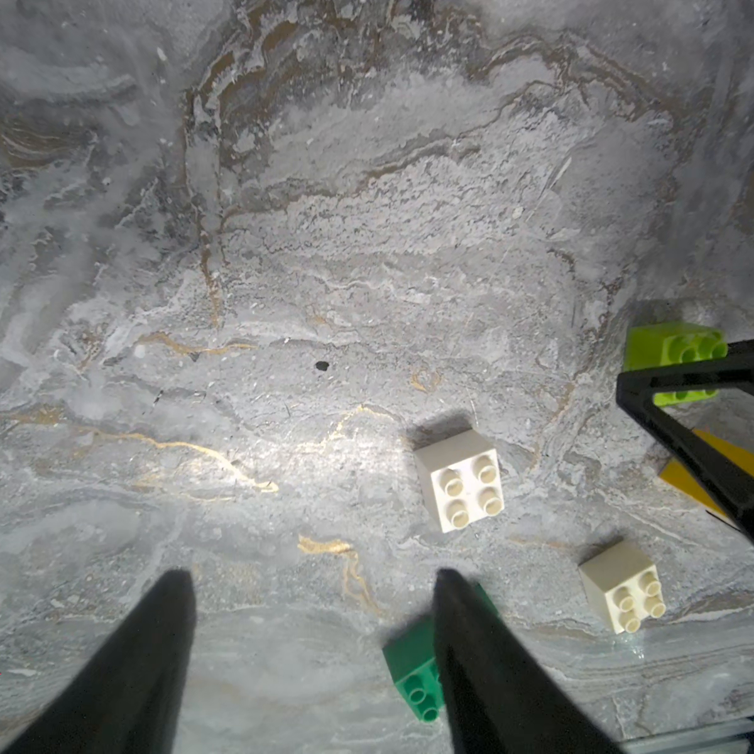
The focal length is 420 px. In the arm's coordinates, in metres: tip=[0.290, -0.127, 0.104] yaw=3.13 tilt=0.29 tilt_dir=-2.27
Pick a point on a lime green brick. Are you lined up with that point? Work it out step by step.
Lime green brick: pixel (664, 344)
Spot straight below the gripper: (274, 427)
Offset right in the picture: about 0.176 m
Offset up in the picture: about 0.033 m
Picture right, in the arm's axes = (cos(yaw), sin(yaw)) = (cos(3.13), sin(3.13)) = (-1.000, 0.012)
Picture up, in the arm's axes = (-sin(yaw), cos(yaw)) = (-0.012, -1.000)
Move = offset right * picture right + offset up * picture up = 0.176 * (-1.000, 0.012) + 0.033 * (-0.012, -1.000) = (-0.176, -0.031) m
Target = tip + move = (0.290, -0.127) + (-0.176, -0.031) = (0.114, -0.158) m
Length of the move = sqrt((-0.176)^2 + (-0.031)^2) = 0.179 m
Lined up (within 0.02 m)? 0.179 >= 0.02, so no
